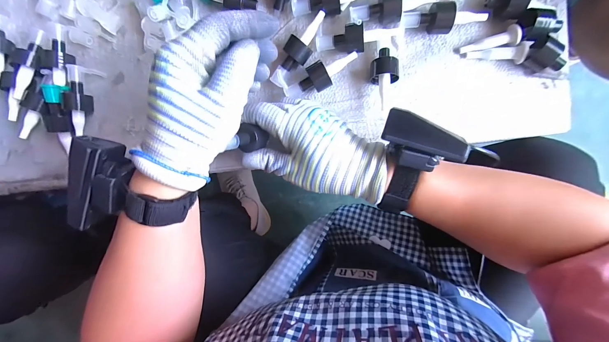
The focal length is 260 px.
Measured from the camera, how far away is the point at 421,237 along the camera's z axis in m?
0.36

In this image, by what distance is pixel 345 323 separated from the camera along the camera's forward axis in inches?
7.78

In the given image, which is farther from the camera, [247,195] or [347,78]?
[247,195]

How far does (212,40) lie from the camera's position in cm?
18.4

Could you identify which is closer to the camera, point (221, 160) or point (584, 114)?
point (221, 160)

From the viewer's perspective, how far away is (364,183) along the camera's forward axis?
0.24 m

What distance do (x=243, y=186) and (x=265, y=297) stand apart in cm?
38.0

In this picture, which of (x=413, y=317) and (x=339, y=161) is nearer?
(x=413, y=317)

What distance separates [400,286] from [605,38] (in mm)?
430

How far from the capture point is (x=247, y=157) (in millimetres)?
262

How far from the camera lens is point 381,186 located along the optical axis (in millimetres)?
234

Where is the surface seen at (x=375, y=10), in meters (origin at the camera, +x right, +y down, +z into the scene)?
(0.080, -0.182, 0.290)

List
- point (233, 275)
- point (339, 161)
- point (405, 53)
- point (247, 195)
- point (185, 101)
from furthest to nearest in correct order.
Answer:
point (247, 195) → point (233, 275) → point (405, 53) → point (339, 161) → point (185, 101)

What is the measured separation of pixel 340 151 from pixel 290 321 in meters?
0.15

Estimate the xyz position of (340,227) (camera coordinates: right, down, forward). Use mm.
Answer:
(57, 88, 403)

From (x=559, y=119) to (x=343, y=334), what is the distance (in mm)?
329

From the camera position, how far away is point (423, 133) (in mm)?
220

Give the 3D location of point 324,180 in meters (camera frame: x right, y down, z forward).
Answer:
(0.020, 0.009, 0.246)

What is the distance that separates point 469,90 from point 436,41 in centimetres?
7.0

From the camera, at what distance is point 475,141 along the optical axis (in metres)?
0.31

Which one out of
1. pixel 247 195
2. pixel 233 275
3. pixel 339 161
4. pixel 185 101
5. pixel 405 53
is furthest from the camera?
pixel 247 195

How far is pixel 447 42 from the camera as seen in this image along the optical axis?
0.963ft

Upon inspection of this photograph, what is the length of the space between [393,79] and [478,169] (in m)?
0.13
